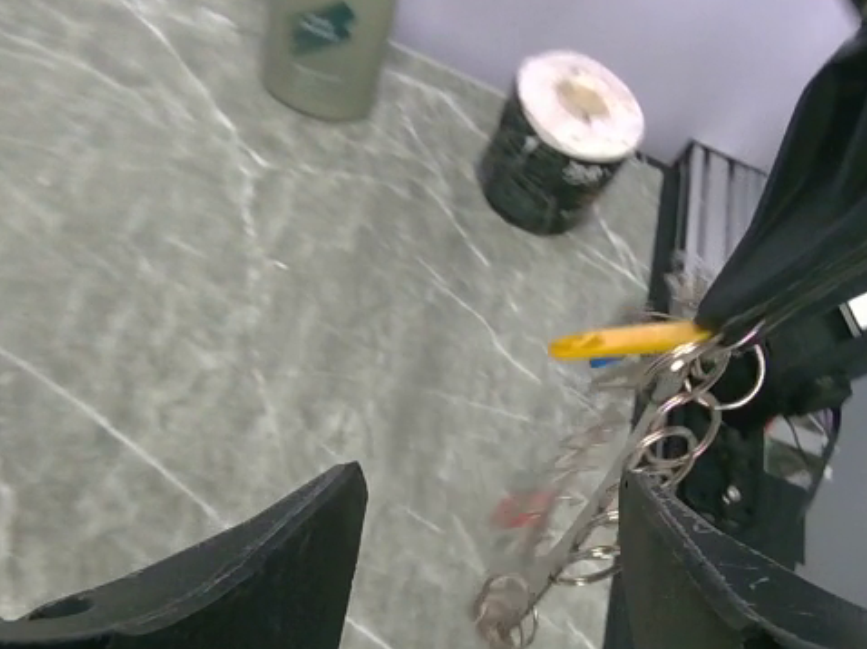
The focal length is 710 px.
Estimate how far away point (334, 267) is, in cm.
50.4
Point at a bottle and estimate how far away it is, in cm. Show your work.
Position in the image: (331, 8)
Edges: (264, 33), (387, 43)
Size in pixels = sqrt((387 - 264)^2 + (43 - 33)^2) = 123 px
Physical size ≈ 8.7 cm
Depth = focal length * physical size / size in pixels = 710 * 8.7 / 123 = 50.2 cm
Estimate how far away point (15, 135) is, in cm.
45.8
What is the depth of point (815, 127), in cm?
18.4
